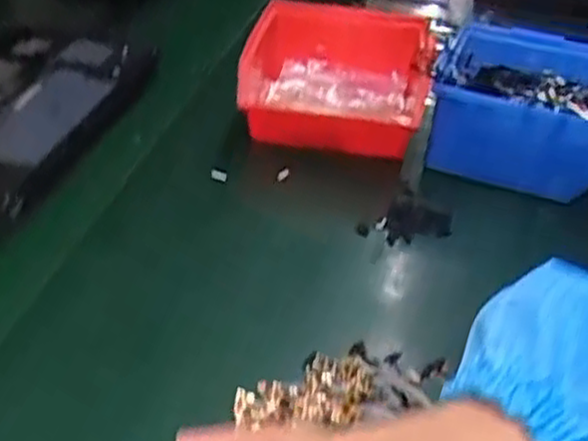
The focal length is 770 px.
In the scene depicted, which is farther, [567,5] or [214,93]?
[567,5]

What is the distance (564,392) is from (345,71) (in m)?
0.406

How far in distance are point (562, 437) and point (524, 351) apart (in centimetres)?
3.1

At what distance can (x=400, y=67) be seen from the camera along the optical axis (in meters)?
0.622

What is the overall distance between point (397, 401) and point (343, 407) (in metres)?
0.028

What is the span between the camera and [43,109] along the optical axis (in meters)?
0.548

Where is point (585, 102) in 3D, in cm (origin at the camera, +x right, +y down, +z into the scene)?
(19.7, -8.0, 53.0)

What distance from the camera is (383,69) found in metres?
0.630

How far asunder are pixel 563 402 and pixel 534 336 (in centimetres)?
2.5

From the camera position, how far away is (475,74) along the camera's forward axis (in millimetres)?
556

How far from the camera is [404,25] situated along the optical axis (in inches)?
22.75

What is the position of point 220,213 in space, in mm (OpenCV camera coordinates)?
(-49, -5, 508)

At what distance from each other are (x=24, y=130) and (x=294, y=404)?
0.944 feet

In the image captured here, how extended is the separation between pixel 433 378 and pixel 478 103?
0.195 m

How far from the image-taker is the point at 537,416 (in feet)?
0.837

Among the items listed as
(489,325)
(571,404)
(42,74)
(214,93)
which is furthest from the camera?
(42,74)

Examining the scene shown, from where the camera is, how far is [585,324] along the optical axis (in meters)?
0.267

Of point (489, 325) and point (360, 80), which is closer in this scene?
point (489, 325)

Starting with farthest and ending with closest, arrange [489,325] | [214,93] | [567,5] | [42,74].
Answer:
[567,5]
[42,74]
[214,93]
[489,325]

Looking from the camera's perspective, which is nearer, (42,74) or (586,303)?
(586,303)

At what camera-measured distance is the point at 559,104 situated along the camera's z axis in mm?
524

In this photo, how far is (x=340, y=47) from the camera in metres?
0.640

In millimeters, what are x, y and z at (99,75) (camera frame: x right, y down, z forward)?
(-150, -112, 589)
